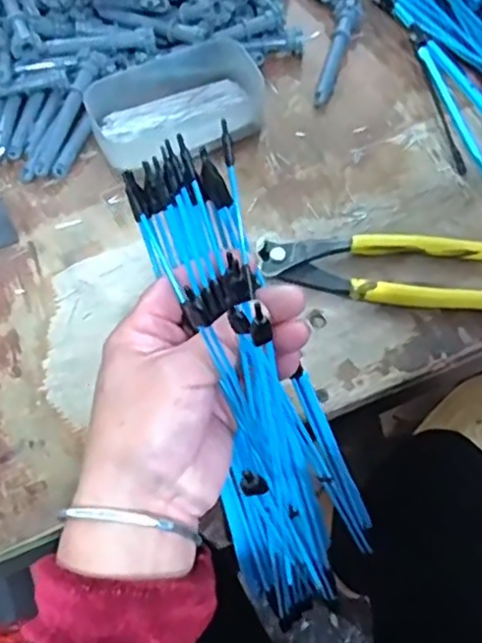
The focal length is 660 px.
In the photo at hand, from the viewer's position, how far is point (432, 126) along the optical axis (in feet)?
1.614

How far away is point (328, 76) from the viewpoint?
1.625 ft

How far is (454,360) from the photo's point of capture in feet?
1.328

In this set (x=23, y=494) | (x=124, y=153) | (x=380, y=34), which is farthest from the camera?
(x=380, y=34)

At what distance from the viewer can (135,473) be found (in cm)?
25.7

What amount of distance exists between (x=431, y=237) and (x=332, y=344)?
0.098m

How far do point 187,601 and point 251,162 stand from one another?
0.307 metres

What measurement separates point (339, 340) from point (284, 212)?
0.336 ft

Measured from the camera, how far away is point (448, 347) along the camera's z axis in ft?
1.324

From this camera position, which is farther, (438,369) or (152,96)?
(152,96)

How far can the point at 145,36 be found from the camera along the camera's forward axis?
490 millimetres

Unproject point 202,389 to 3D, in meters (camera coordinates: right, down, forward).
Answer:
(-0.016, 0.028, 0.268)

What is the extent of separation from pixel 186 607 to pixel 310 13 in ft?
1.543

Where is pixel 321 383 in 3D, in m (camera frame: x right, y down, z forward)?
(0.048, 0.037, 0.392)

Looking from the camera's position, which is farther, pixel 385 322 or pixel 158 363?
pixel 385 322

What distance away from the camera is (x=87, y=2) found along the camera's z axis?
517mm

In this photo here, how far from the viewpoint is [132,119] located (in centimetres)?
48.0

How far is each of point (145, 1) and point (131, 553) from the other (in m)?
0.394

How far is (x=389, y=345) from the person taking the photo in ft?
1.332

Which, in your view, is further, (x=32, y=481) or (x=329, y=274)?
(x=329, y=274)

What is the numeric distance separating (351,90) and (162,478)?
0.362 meters

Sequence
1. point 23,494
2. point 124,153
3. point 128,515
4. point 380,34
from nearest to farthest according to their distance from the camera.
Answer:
point 128,515, point 23,494, point 124,153, point 380,34

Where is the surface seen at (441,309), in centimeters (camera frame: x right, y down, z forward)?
(12.4, -0.7, 41.2)
